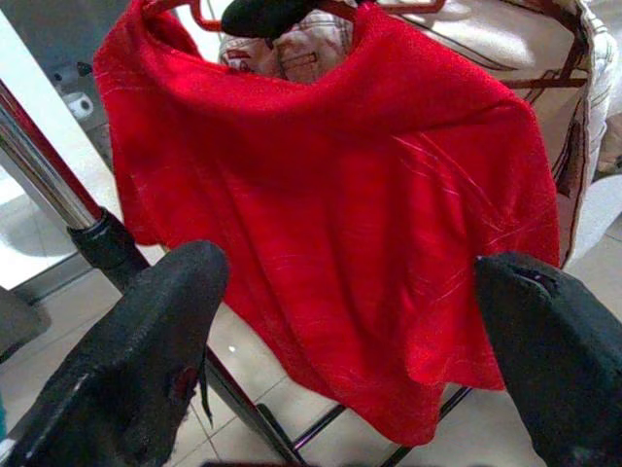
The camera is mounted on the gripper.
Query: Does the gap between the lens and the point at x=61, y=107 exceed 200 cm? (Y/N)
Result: N
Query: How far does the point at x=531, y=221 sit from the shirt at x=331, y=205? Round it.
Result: about 13 cm
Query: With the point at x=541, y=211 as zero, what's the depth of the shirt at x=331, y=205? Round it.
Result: about 8 cm
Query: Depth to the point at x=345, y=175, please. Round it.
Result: about 26 cm
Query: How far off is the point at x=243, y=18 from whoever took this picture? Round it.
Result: about 22 cm
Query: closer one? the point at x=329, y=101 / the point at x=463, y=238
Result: the point at x=329, y=101
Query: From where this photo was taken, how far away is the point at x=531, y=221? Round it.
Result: about 21 cm
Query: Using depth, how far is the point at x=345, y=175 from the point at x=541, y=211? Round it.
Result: about 12 cm
